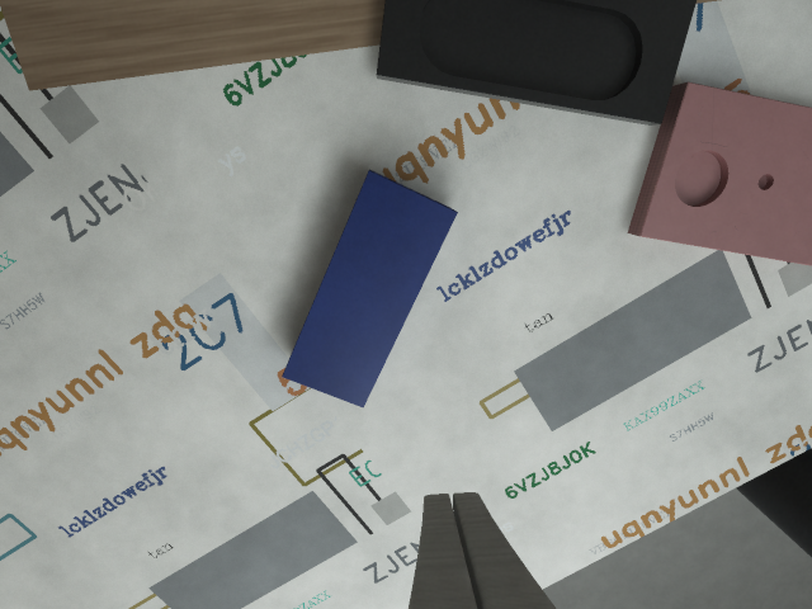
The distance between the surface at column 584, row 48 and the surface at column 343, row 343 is 8 inches.
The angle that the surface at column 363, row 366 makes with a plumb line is 90°.
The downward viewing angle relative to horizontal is 73°.
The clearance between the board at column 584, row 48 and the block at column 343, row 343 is 2 inches.
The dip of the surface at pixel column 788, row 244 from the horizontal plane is 0°.
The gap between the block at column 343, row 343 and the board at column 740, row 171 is 4 inches.
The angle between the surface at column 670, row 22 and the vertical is 90°.
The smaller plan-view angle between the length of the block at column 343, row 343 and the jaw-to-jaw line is 64°.
